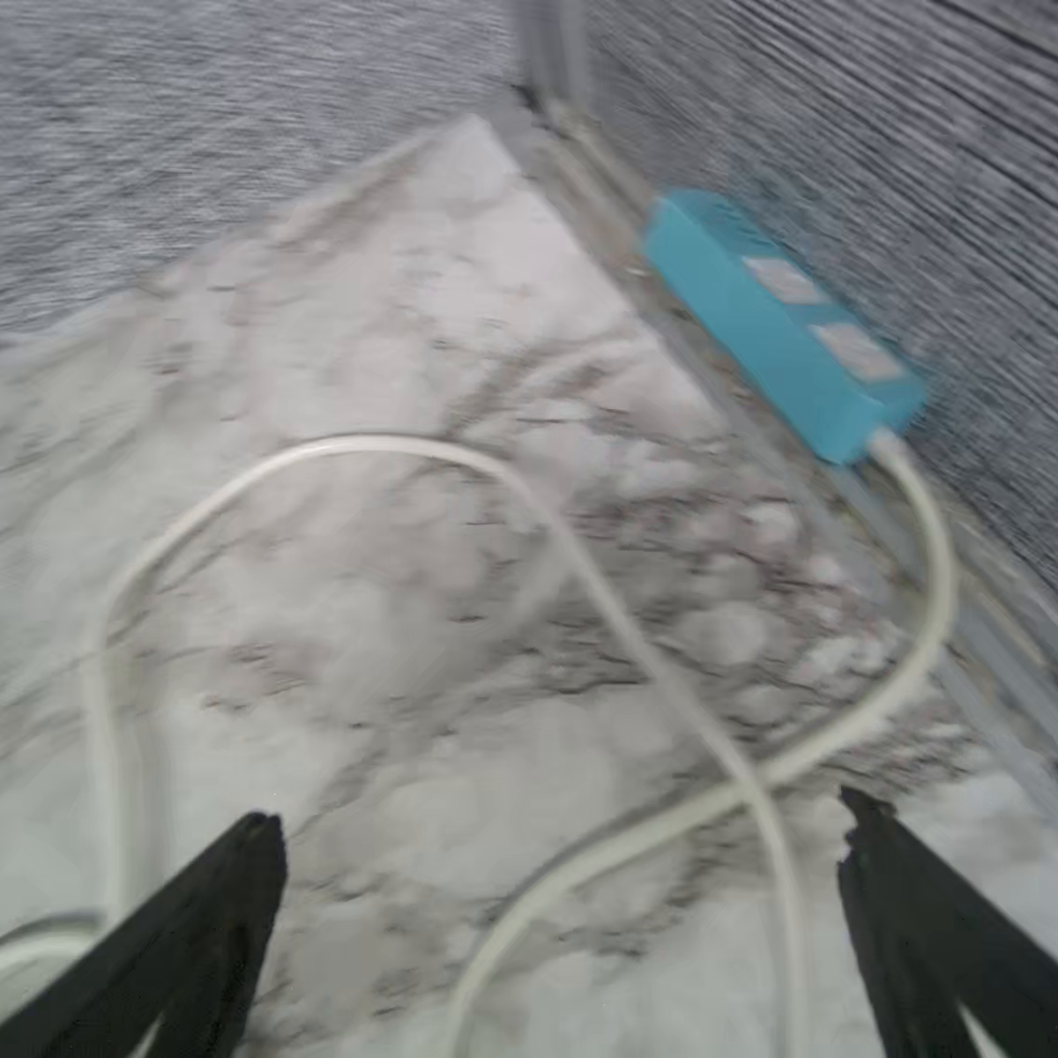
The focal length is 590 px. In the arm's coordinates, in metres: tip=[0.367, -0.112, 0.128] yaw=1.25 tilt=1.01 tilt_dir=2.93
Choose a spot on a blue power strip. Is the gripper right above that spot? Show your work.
Blue power strip: pixel (830, 372)
Going straight down, the gripper lands at: (640, 877)
Offset right in the picture ≈ 0.093 m
Offset up in the picture ≈ 0.179 m
Picture right, in the arm's axes = (cos(yaw), sin(yaw)) = (cos(1.25), sin(1.25)) = (0.315, 0.949)
Picture up, in the arm's axes = (-sin(yaw), cos(yaw)) = (-0.949, 0.315)
Move = offset right · picture right + offset up · picture up = 0.093 · (0.315, 0.949) + 0.179 · (-0.949, 0.315) = (-0.141, 0.145) m
New position = tip + move = (0.367, -0.112) + (-0.141, 0.145) = (0.226, 0.033) m
Distance to move = √((-0.141)² + 0.145²) = 0.202 m
Lined up (within 0.02 m)? 0.202 ≥ 0.02, so no
